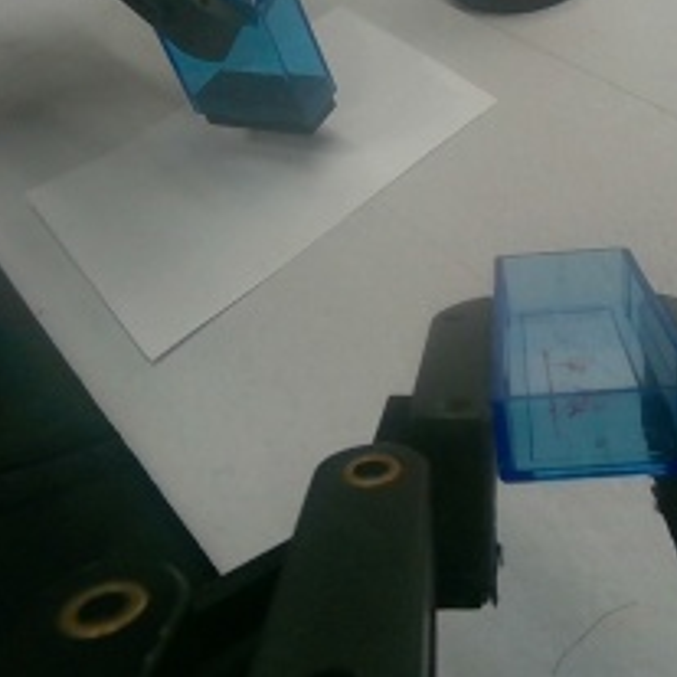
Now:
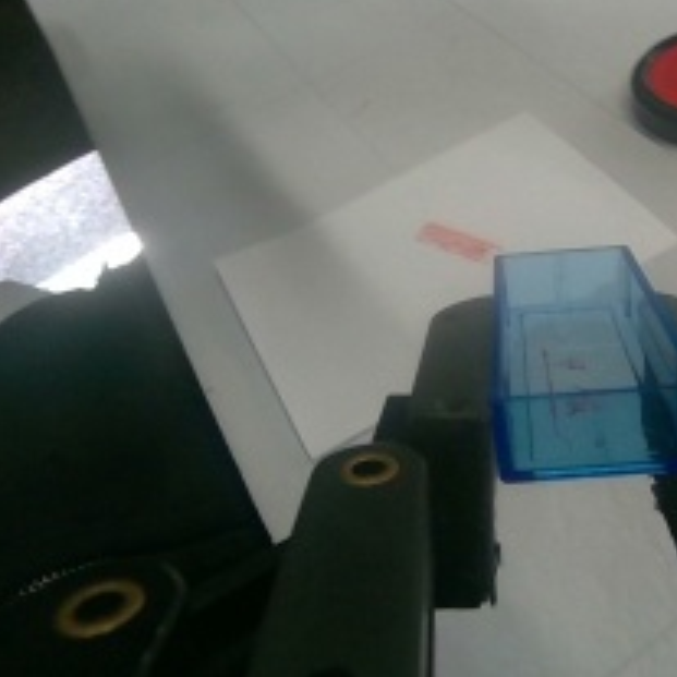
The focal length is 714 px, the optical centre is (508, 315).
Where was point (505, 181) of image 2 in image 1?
hidden
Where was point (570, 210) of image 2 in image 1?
[391, 88]
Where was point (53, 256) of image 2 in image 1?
out of view
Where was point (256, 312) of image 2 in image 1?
[82, 234]
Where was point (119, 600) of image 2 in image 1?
on the gripper
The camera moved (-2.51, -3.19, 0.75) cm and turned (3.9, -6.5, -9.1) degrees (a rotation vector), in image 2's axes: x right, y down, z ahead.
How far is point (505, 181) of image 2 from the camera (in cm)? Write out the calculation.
Match in image 1: hidden, so can't triangulate
Estimated depth ≈ 29.2 cm
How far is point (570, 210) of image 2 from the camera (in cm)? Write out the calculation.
Match in image 1: (391, 88)
Lens distortion: small
Corrected for the turn = (391, 88) rotated by (-3.9, 6.5, 9.1) degrees = (507, 133)
Shift in y = 133 − 210 = -77 px
Pixels from centre = 133 − 315 = -182 px
Depth = (focal length × move down − pixels from centre × move ahead) / shift = (714 × (-3.19) − (-182) × 0.75) / (-77) = (-2277.66 − (-136.5)) / (-77) = -2141.16 / (-77) = 27.8 cm
